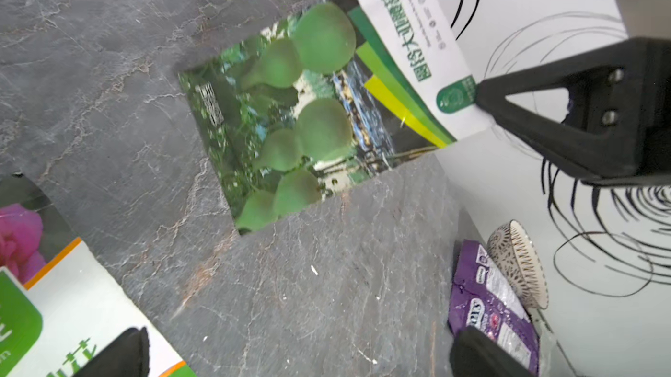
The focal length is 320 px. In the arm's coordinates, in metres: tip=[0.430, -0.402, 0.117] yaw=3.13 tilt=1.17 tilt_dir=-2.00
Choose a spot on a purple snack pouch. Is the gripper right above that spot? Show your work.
Purple snack pouch: pixel (485, 304)
Spot straight below the gripper: (154, 345)
Gap right in the picture ≈ 0.383 m
Gap up in the picture ≈ 0.044 m
Picture right, in the arm's axes = (cos(yaw), sin(yaw)) = (cos(3.13), sin(3.13)) = (-1.000, 0.012)
Picture up, in the arm's axes = (-sin(yaw), cos(yaw)) = (-0.012, -1.000)
Move = gap right × picture right + gap up × picture up = 0.383 × (-1.000, 0.012) + 0.044 × (-0.012, -1.000) = (-0.384, -0.039) m
New position = tip + move = (0.430, -0.402) + (-0.384, -0.039) = (0.046, -0.441) m
Distance to move = √((-0.384)² + (-0.039)²) = 0.386 m
Lined up (within 0.02 m)? 0.386 ≥ 0.02, so no
